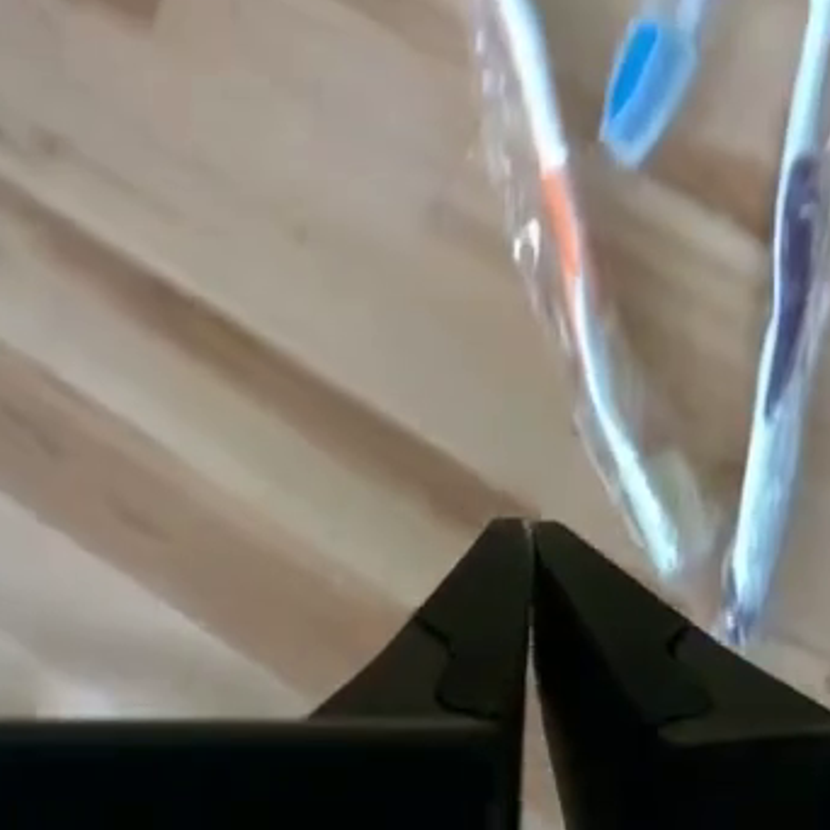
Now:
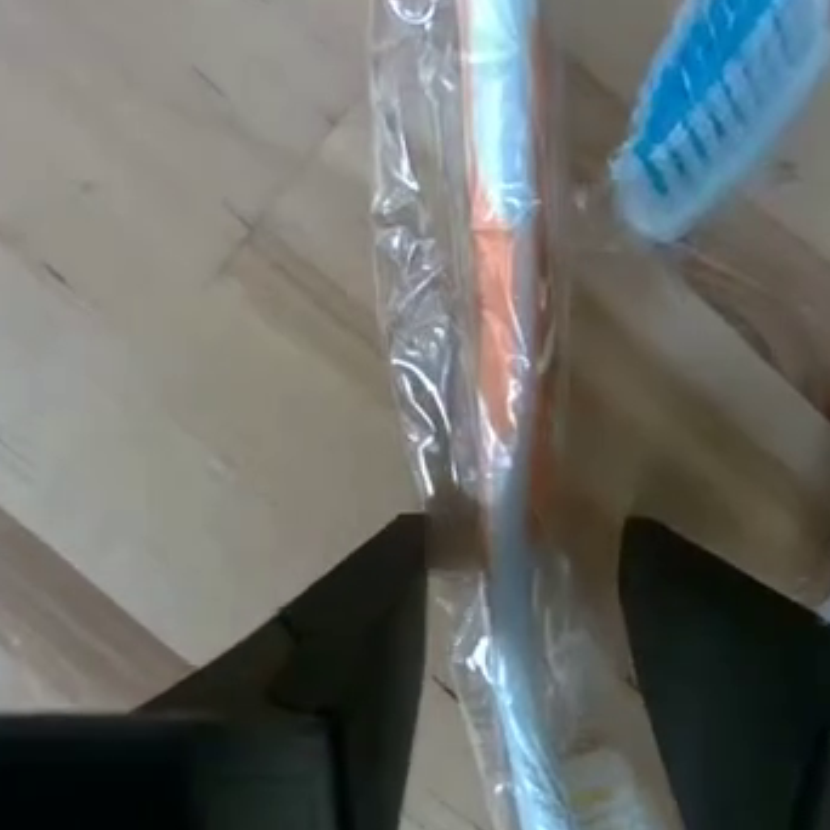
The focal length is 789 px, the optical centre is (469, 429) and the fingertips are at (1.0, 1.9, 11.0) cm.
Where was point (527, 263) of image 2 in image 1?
[574, 187]
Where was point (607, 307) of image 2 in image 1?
[619, 201]
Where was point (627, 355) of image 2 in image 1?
[635, 225]
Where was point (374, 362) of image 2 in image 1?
[508, 259]
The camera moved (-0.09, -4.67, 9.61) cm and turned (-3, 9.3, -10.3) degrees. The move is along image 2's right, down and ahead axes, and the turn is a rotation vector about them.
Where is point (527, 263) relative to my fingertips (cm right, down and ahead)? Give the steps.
Same point in image 1: (574, 187)
Lens distortion: small
Corrected for the turn = (574, 187) rotated by (3, -9.3, 10.3) degrees = (492, 156)
Disparity in y = 156 - 263 = -107 px
Pixels from centre = 156 - 429 = -273 px
Depth = (focal length * move down - pixels from centre * move ahead) / disparity = (789 * (-4.67) - (-273) * 9.61) / (-107) = (-3684.63 - (-2623.53)) / (-107) = -1061.1 / (-107) = 9.9 cm
Right of the camera = (x - centre x) * depth / focal length = (527 - 469) * 9.9 / 789 = 0.7 cm
Down from the camera = (y - centre y) * depth / focal length = (263 - 429) * 9.9 / 789 = -2.1 cm
Offset = (right, down, depth) - fingertips = (0.7, -2.1, 9.9) - (1.0, 1.9, 11.0) = (-0.3, -4.0, -1.1) cm
Between the fingers? no
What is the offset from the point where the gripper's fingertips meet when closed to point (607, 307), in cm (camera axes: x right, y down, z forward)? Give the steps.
Same point in image 1: (619, 201)
Lens distortion: small
Corrected for the turn = (619, 201) rotated by (3, -9.3, 10.3) degrees = (533, 180)
Disparity in y = 180 - 307 = -127 px
Pixels from centre = 180 - 429 = -249 px
Depth = (focal length * move down - pixels from centre * move ahead) / disparity = (789 * (-4.67) - (-249) * 9.61) / (-127) = (-3684.63 - (-2392.89)) / (-127) = -1291.74 / (-127) = 10.2 cm
Right of the camera = (x - centre x) * depth / focal length = (607 - 469) * 10.2 / 789 = 1.8 cm
Down from the camera = (y - centre y) * depth / focal length = (307 - 429) * 10.2 / 789 = -1.6 cm
Offset = (right, down, depth) - fingertips = (1.8, -1.6, 10.2) - (1.0, 1.9, 11.0) = (0.8, -3.5, -0.8) cm
Between the fingers? no
